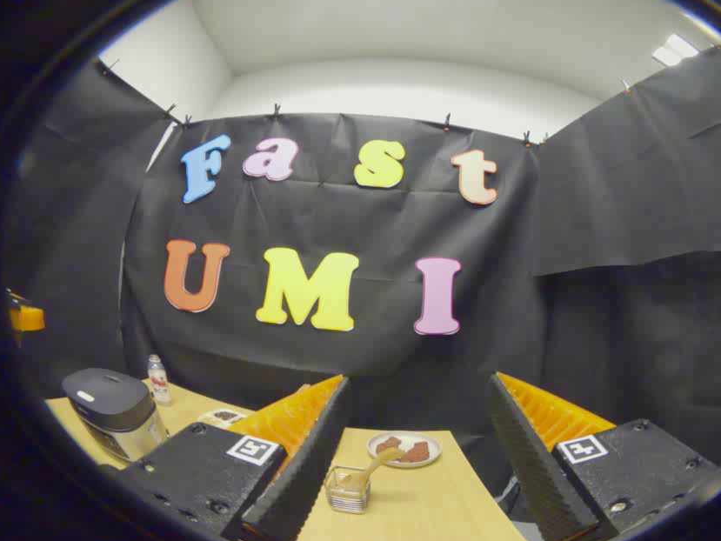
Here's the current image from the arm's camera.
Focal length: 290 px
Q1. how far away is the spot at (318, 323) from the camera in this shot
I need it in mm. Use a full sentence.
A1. The spot at (318, 323) is at a depth of 1001 millimetres.

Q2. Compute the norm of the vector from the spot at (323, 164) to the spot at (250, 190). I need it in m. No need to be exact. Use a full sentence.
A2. The Euclidean distance from the spot at (323, 164) to the spot at (250, 190) measures 0.34 metres.

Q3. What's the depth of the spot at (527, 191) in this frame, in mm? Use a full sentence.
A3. Along the camera's viewing axis, the spot at (527, 191) is 1050 millimetres out.

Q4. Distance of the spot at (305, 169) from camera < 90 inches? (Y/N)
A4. Y

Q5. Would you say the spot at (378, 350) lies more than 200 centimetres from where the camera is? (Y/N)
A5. N

